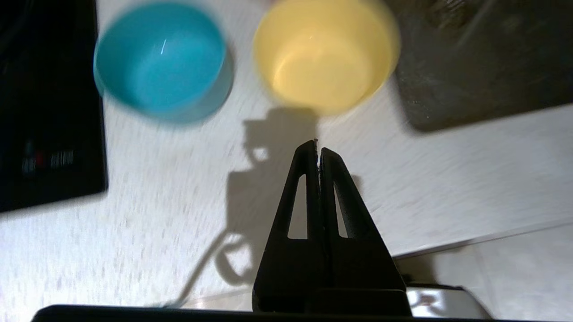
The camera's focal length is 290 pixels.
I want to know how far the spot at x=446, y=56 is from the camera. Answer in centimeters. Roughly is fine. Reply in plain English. The distance from the camera to the spot at x=446, y=56 is 31 cm.
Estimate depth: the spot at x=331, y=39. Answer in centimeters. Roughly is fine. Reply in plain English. The distance from the camera to the spot at x=331, y=39 is 31 cm.
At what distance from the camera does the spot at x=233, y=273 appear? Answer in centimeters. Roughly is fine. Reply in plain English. From the viewpoint of this photo, the spot at x=233, y=273 is 27 cm away.
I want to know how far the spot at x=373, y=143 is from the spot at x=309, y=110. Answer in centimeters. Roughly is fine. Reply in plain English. The spot at x=373, y=143 and the spot at x=309, y=110 are 7 cm apart.
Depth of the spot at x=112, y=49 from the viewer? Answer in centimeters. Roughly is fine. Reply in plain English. The depth of the spot at x=112, y=49 is 27 cm.
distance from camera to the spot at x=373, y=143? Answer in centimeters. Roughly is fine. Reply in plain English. Along the camera's viewing axis, the spot at x=373, y=143 is 29 cm out.
